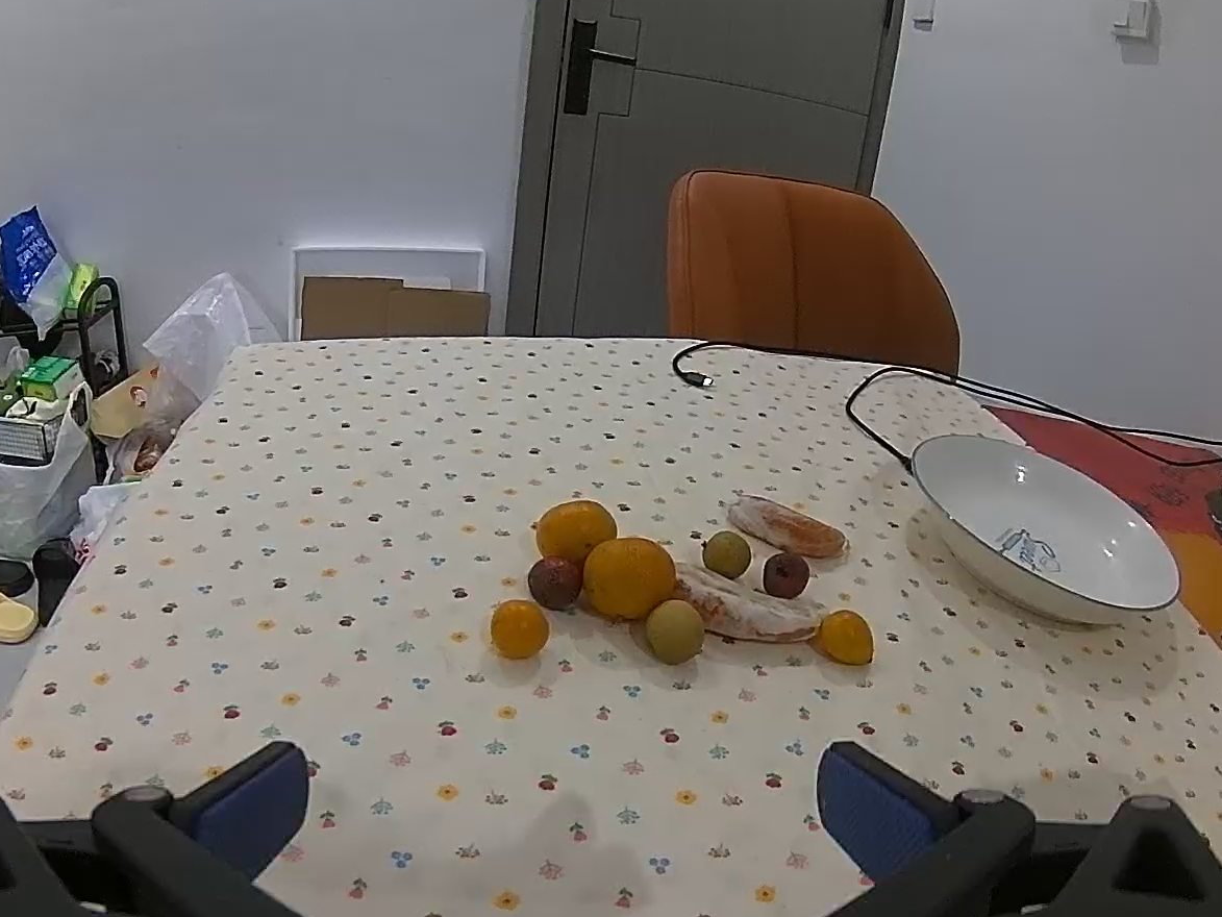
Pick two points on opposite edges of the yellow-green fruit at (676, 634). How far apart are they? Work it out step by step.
Actual size ≈ 2.7 cm
Endpoints: (662, 602), (687, 660)
Apparent size = sqrt((687 - 662)^2 + (660 - 602)^2) = 63 px
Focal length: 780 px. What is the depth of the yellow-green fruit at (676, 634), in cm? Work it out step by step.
Distance = focal length * actual size / apparent size = 780 * 2.7 / 63 = 33.4 cm
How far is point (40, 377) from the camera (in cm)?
134.1
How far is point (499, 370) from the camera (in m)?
0.58
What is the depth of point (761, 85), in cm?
150.4
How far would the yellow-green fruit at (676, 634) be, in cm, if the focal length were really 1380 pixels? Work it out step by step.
Distance = focal length * actual size / apparent size = 1380 * 2.7 / 63 = 59.1 cm
